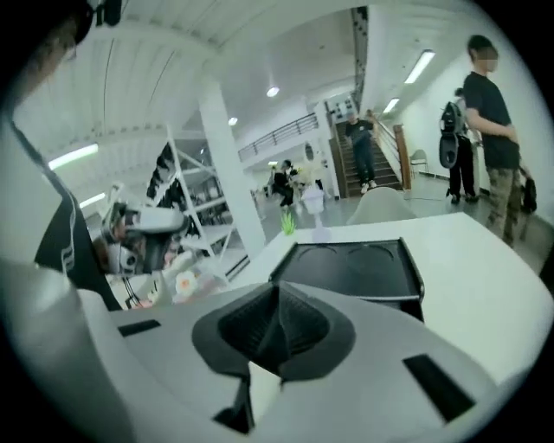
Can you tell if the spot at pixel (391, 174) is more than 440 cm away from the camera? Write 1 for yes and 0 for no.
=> 0
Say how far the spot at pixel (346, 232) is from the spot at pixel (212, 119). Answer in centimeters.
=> 176.2 cm.
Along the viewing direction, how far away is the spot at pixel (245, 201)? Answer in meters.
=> 1.554 m.
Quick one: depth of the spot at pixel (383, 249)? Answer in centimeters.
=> 19.7 cm.
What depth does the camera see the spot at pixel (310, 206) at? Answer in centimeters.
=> 40.7 cm.
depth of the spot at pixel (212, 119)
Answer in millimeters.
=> 1221 mm.
